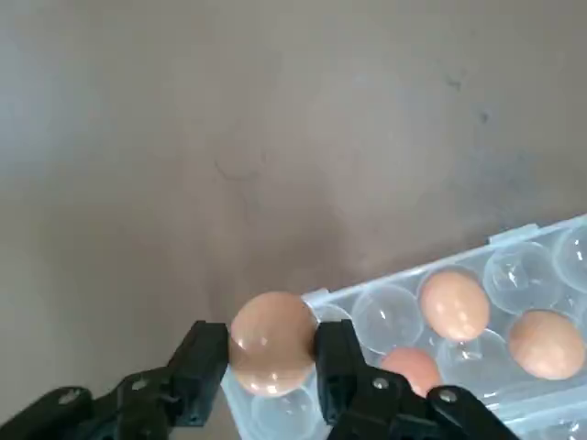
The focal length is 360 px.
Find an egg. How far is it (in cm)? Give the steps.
Position in the image: (273, 327)
Edges: (268, 396), (276, 292)
Apparent span = √((276 - 268)² + (396 - 292)²) = 104 px
Physical span ≈ 3.7 cm
Distance from the camera = focal length · physical span / apparent span = 360 · 3.7 / 104 = 12.8 cm
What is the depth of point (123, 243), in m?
0.30
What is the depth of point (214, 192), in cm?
29.0
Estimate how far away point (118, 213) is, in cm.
30.2
